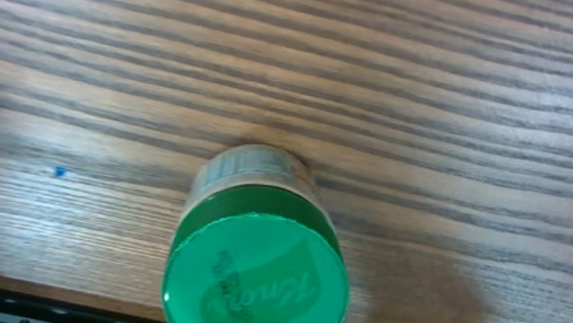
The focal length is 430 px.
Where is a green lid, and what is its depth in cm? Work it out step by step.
Pixel: (253, 284)
Opposite edges: (164, 277), (345, 277)
Size in the image = 345 − 164 = 181 px
Physical size ≈ 6.2 cm
Depth = focal length × physical size / size in the image = 430 × 6.2 / 181 = 14.7 cm
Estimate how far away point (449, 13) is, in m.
0.188
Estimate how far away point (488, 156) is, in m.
0.211
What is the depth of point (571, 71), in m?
0.195
